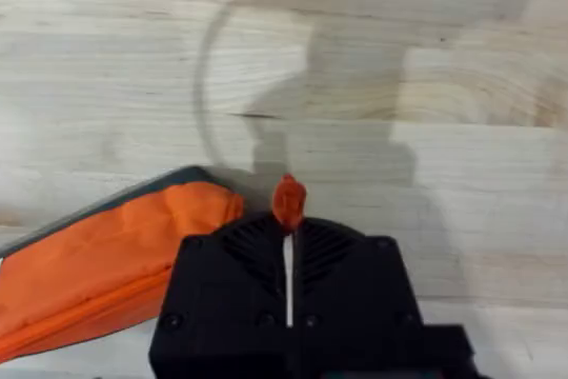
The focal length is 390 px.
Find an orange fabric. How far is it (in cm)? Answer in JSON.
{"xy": [89, 274], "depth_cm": 23.2}
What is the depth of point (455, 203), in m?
0.272
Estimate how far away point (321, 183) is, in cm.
27.1
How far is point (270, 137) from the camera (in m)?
0.261
